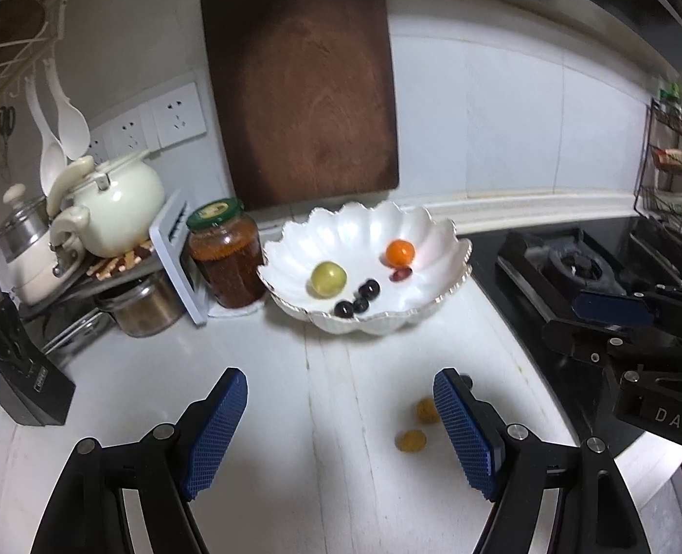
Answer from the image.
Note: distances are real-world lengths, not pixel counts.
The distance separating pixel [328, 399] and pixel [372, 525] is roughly 5.5 inches.
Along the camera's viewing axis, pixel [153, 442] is 2.5 inches out.
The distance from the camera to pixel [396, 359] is 12.7 inches.
